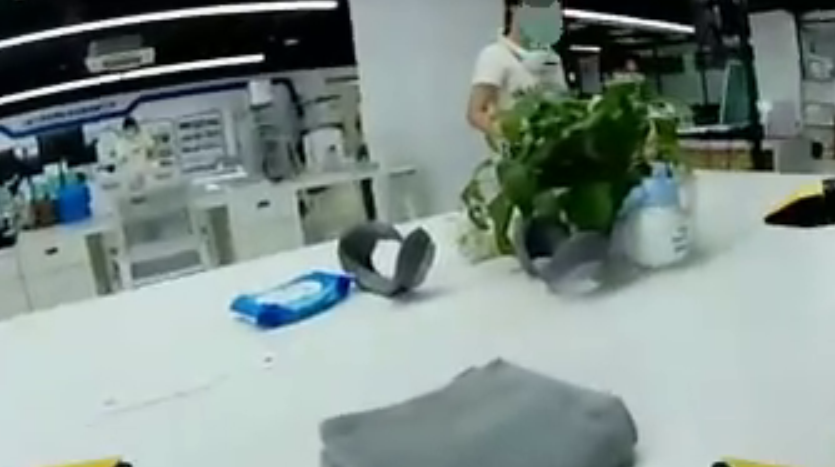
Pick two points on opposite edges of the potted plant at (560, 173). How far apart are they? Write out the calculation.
Physical size ≈ 36.0 cm
Opposite edges: (497, 251), (635, 83)
Apparent size = √((635 − 497)² + (251 − 83)²) = 217 px
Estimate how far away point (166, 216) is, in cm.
260.8
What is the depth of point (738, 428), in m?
0.35
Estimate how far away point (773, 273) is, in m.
0.67
